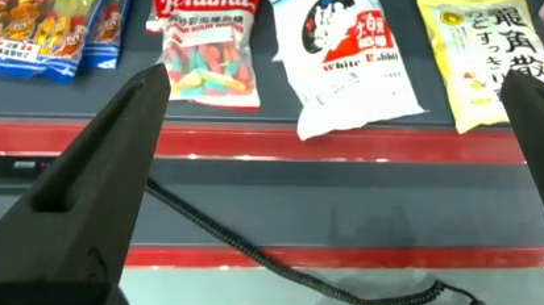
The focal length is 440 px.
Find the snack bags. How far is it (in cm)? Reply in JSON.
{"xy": [348, 28], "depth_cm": 45.2}
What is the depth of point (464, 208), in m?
0.777
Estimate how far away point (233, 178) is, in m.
0.812
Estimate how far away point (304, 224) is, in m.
0.768
